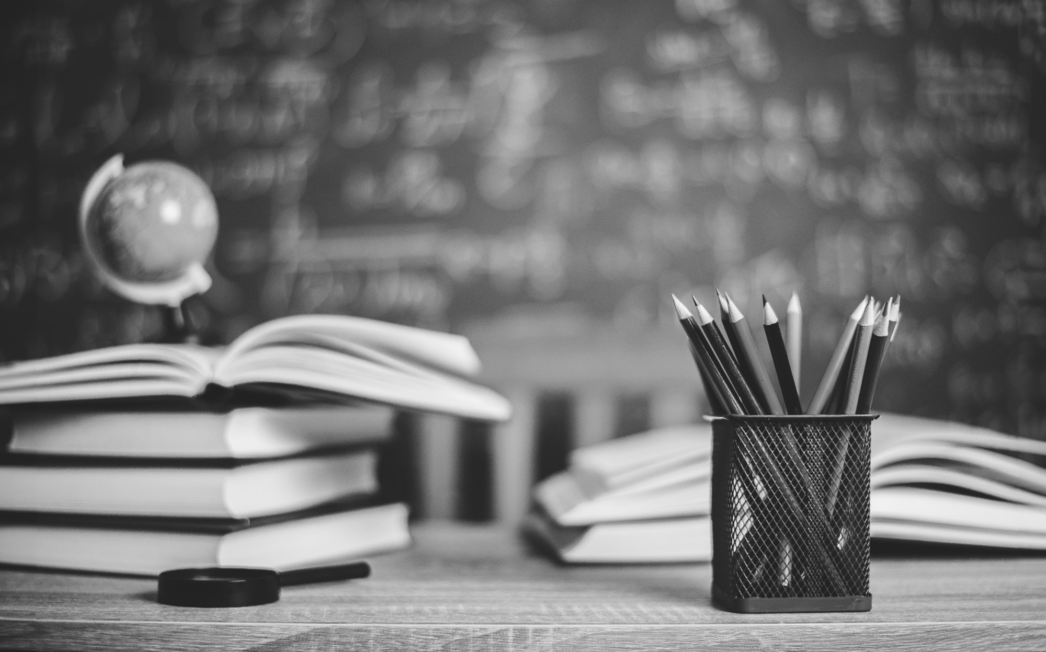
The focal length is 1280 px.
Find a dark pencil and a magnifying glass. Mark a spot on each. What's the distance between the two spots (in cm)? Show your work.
Dark pencil: at (850, 399), depth ≈ 64.5 cm
Magnifying glass: at (243, 584), depth ≈ 63.6 cm
Gap in the image plane ≈ 31.7 cm
Depth gap = 64.5 - 63.6 = 0.9 cm
Straight-line distance = √(gap in the image plane² + depth gap²) = √(31.7² + 0.9²) = 31.7 cm
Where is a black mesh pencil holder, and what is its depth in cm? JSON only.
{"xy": [791, 513], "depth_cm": 63.2}
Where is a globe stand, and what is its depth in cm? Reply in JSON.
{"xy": [145, 287], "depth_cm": 82.9}
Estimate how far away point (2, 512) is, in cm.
75.4
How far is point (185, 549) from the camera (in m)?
0.705
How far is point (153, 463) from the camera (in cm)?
71.3
